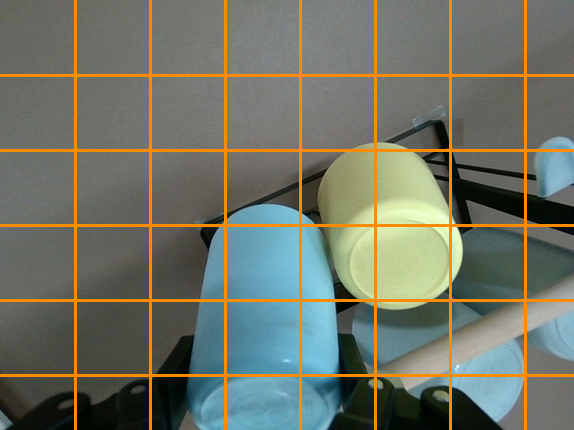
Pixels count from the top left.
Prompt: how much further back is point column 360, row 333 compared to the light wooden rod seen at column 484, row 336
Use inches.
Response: 3.1 in.

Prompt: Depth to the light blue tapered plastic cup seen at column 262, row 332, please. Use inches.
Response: 5.0 in.

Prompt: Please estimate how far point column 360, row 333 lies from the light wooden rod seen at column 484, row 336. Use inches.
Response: 3.6 in.

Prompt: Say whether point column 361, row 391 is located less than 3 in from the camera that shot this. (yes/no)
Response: No.

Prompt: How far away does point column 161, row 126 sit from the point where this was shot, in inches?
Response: 10.7 in.

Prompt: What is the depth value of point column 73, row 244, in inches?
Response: 11.2 in.

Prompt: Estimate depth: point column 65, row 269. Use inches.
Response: 11.4 in.

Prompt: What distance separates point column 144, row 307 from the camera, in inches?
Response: 12.2 in.

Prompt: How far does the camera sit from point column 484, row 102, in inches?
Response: 12.1 in.

